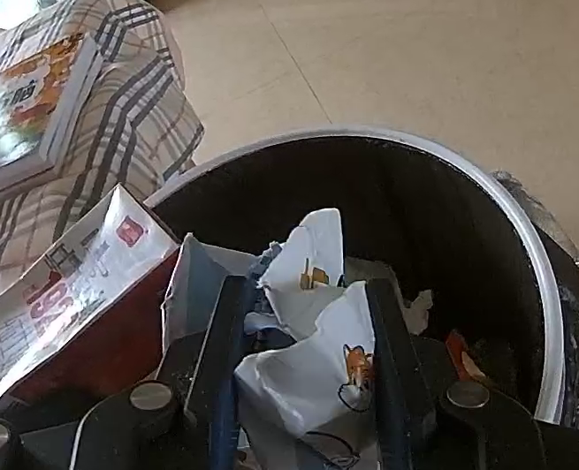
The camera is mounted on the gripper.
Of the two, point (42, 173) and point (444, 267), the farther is point (42, 173).
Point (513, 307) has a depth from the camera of 0.18 m.
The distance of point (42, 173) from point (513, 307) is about 0.30 m.
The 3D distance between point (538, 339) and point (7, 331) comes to 0.15 m.
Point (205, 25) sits 1.54 m from the camera.
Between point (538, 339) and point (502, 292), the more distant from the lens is point (502, 292).
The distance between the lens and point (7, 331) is 0.15 m.
